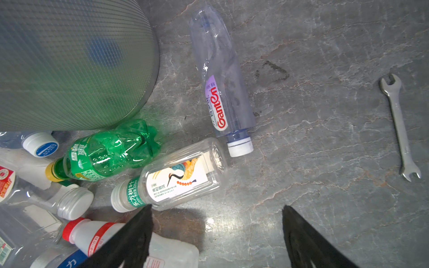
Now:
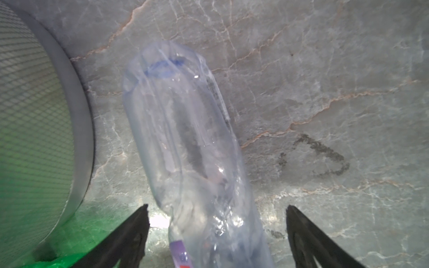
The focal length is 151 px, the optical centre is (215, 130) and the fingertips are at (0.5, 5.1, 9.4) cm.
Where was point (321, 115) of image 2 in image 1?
[274, 51]
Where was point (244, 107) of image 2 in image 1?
[239, 48]
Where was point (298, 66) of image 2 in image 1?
[263, 29]
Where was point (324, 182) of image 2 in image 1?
[278, 84]
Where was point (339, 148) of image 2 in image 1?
[284, 66]
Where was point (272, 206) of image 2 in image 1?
[252, 98]
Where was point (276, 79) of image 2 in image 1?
[254, 35]
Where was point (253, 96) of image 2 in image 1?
[243, 43]
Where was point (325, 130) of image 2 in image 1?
[277, 58]
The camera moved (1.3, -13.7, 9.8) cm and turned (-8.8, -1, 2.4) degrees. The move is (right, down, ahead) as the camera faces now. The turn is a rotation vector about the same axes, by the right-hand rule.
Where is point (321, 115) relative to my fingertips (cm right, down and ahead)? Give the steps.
Same point in image 1: (274, 51)
Lens distortion: small, but non-square pixels can throw off triangulation
Estimated depth ~ 10.6 cm
Right of the camera = (x - centre x) * depth / focal length = (321 - 215) * 10.6 / 151 = 7.4 cm
Down from the camera = (y - centre y) * depth / focal length = (115 - 130) * 10.6 / 151 = -1.1 cm
Offset = (right, down, depth) - fingertips = (7.4, -1.1, 10.6) - (0.5, 5.1, 9.4) = (6.9, -6.2, 1.2) cm
Is that point where the fingertips would close? no
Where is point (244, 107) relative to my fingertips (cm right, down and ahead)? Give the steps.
Same point in image 1: (239, 48)
Lens distortion: small, but non-square pixels can throw off triangulation
Estimated depth ~ 11.2 cm
Right of the camera = (x - centre x) * depth / focal length = (244 - 215) * 11.2 / 151 = 2.2 cm
Down from the camera = (y - centre y) * depth / focal length = (107 - 130) * 11.2 / 151 = -1.7 cm
Offset = (right, down, depth) - fingertips = (2.2, -1.7, 11.2) - (0.5, 5.1, 9.4) = (1.7, -6.8, 1.8) cm
Is that point where the fingertips would close? no
